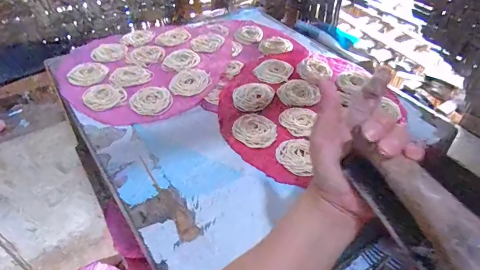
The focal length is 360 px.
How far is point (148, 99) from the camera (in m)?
0.635
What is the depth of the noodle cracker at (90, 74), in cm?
69.1
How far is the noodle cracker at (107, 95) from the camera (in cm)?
64.2
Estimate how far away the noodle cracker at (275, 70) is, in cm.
70.6
